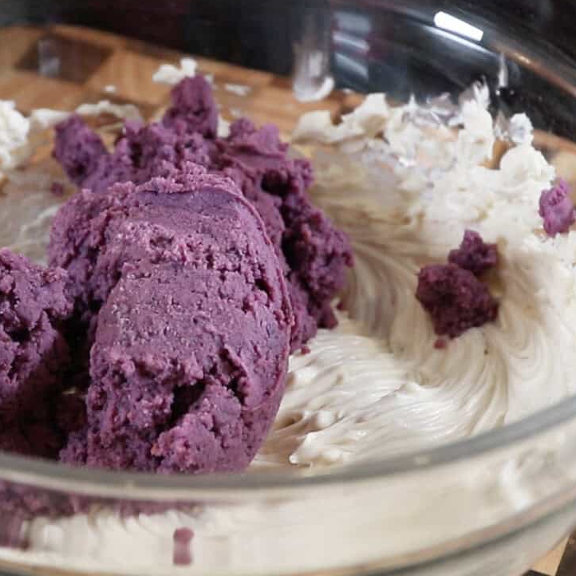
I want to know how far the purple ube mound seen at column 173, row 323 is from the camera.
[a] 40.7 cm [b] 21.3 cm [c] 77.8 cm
[a]
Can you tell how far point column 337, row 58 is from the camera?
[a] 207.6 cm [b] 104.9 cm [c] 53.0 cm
[c]
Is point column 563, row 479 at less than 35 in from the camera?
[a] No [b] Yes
[b]
